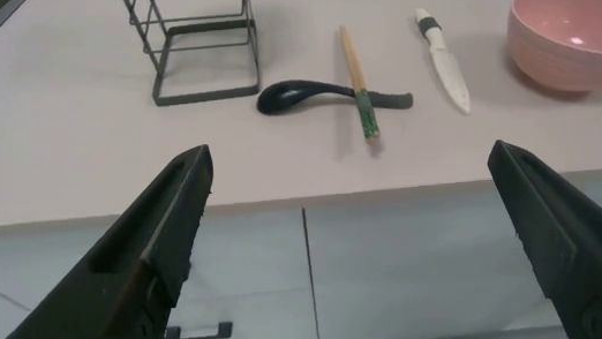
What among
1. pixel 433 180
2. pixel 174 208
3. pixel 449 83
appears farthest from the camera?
pixel 449 83

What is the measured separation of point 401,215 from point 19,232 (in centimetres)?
35.3

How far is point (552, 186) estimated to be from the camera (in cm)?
9.7

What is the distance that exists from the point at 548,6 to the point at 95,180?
1.736 feet

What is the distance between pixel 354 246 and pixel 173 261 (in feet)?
1.201

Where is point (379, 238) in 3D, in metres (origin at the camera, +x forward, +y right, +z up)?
(0.431, 0.091, -0.079)

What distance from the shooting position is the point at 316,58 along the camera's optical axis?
474 mm

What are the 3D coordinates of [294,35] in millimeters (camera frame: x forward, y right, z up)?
(517, -9, 181)

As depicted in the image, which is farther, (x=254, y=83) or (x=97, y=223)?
(x=254, y=83)

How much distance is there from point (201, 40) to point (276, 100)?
0.607 ft

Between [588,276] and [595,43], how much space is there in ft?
1.564

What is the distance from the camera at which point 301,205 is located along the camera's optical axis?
0.334 meters

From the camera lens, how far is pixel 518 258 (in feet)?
1.725

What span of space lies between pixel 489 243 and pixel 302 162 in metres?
0.286

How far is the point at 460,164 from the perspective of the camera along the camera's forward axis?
34.4 cm

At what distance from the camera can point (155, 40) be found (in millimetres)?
515

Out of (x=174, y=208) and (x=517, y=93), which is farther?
(x=517, y=93)

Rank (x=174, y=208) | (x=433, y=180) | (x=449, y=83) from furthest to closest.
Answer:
(x=449, y=83), (x=433, y=180), (x=174, y=208)

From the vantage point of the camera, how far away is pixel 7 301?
1.586 ft

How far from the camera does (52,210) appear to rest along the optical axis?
1.112ft

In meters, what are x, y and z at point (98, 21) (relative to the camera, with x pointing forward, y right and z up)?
(0.570, -0.294, 0.215)

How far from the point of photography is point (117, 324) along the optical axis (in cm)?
7.1
